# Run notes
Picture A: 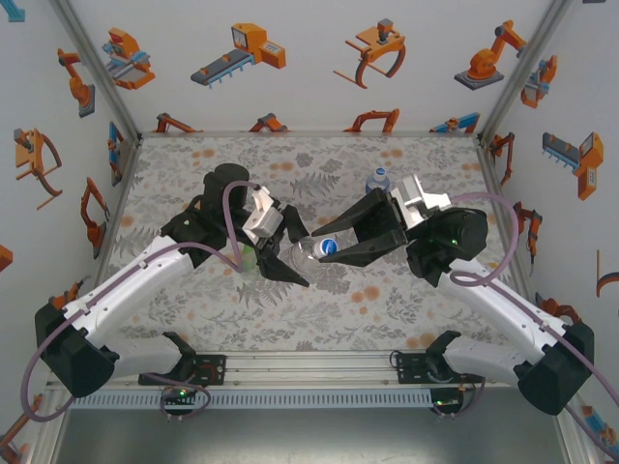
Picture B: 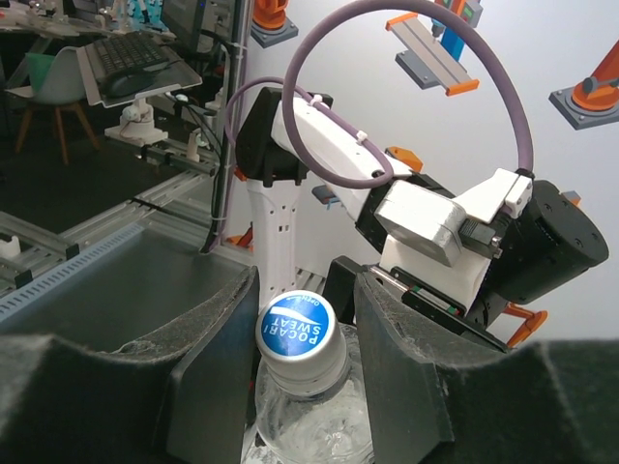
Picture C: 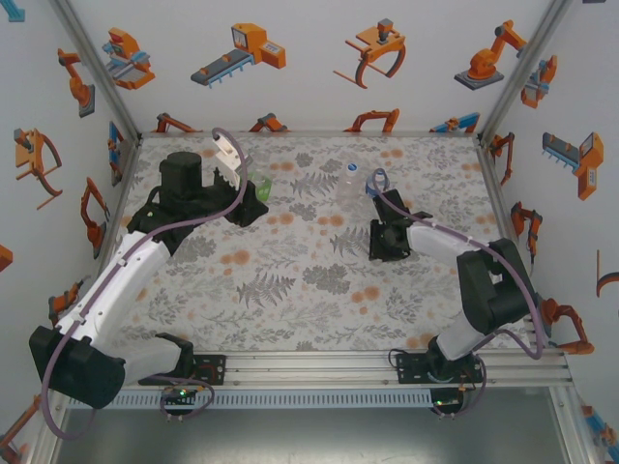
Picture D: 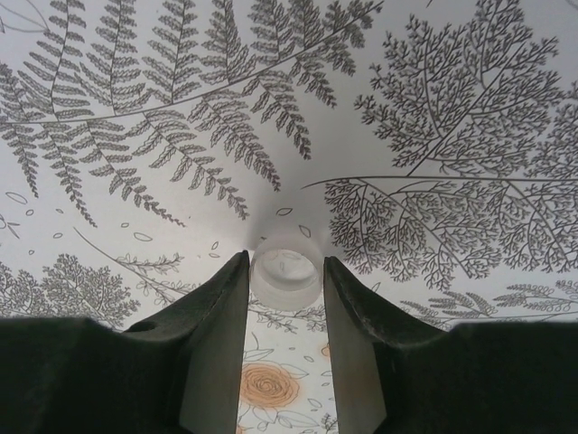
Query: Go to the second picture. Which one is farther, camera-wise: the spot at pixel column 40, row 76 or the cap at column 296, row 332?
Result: The spot at pixel column 40, row 76.
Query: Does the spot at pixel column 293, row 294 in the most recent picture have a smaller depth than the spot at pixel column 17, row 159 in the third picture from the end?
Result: Yes.
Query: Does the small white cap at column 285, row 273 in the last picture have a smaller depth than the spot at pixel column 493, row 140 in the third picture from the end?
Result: Yes.
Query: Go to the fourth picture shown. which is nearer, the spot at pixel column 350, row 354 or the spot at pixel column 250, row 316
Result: The spot at pixel column 350, row 354.
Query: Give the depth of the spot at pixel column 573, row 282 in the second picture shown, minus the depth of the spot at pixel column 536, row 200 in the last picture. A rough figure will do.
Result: 24 in.
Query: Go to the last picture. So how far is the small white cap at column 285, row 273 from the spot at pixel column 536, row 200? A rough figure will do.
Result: 4 in.
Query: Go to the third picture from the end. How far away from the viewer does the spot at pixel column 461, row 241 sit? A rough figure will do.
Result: 8 in.
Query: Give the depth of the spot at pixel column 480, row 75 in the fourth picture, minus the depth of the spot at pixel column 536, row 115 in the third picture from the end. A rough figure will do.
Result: -21 in.
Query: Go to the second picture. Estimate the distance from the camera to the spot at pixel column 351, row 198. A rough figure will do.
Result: 14 in.
